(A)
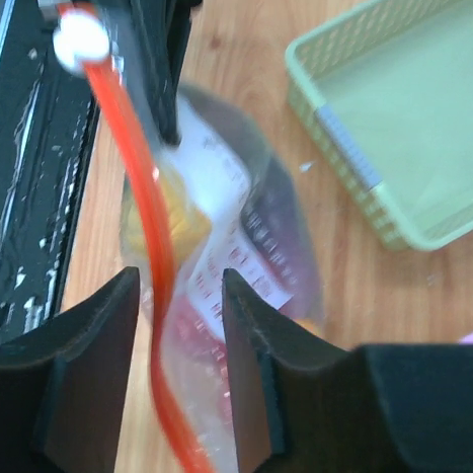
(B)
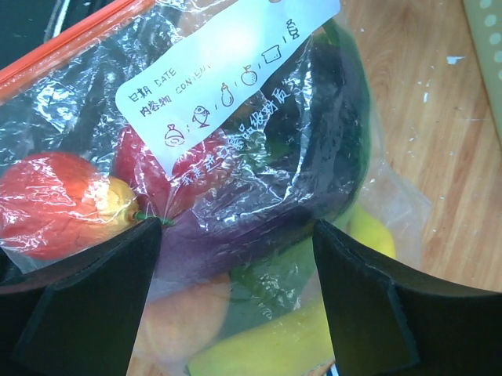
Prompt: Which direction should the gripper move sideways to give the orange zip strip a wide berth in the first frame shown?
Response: right

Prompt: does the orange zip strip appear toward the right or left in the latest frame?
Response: left

